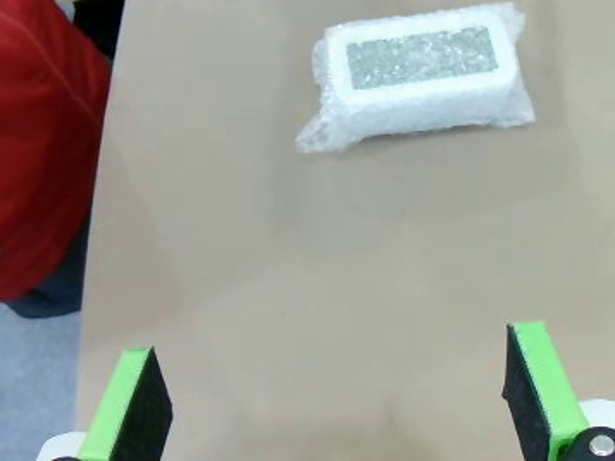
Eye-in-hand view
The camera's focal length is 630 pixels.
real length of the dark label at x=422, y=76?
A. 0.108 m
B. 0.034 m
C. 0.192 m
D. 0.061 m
A. 0.108 m
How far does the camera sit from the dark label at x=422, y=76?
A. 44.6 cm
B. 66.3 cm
A. 44.6 cm
